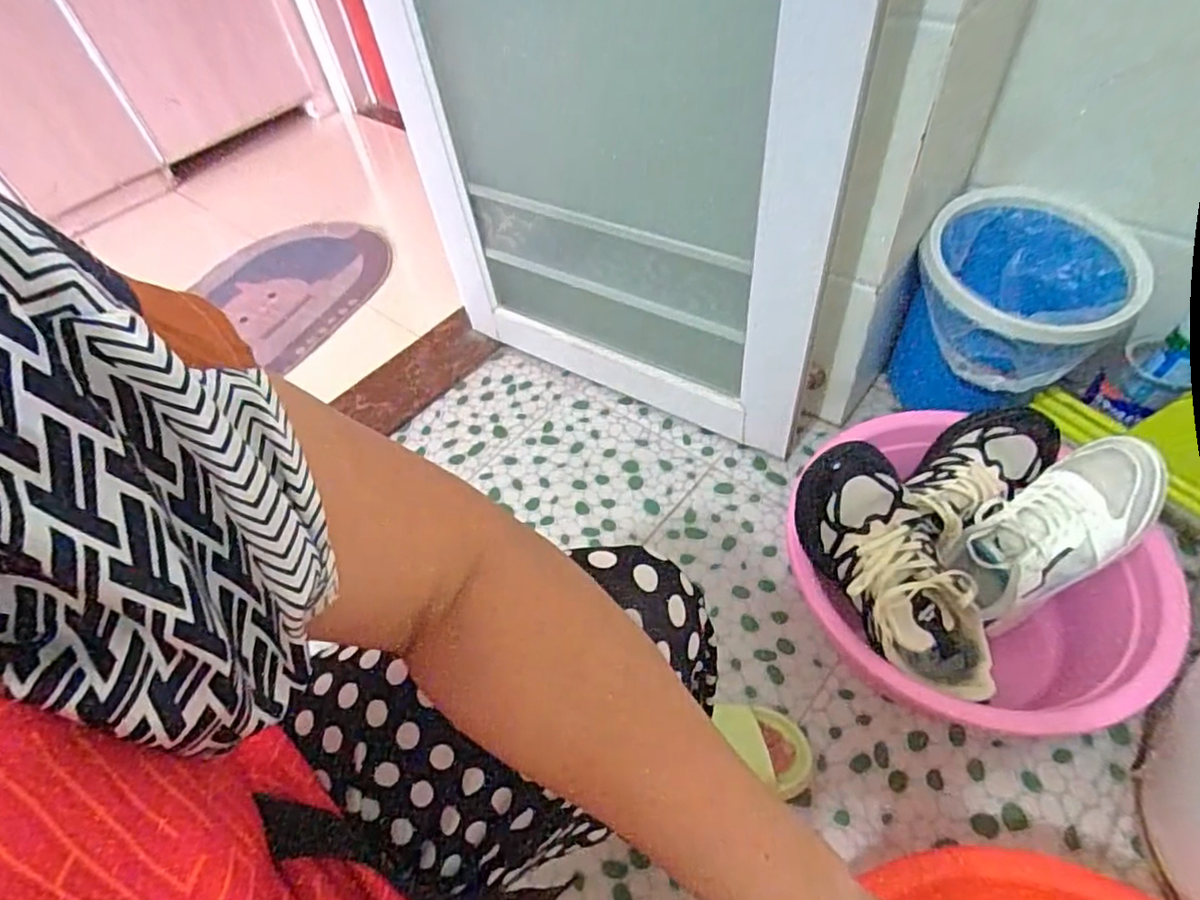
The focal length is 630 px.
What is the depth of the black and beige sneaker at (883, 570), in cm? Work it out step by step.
Edges: (815, 458), (990, 699)
Actual span across the line of sight ≈ 30.7 cm
Span in pixels = √((990 - 815)² + (699 - 458)²) = 298 px
Depth = focal length × actual span / span in pixels = 630 × 30.7 / 298 = 64.9 cm
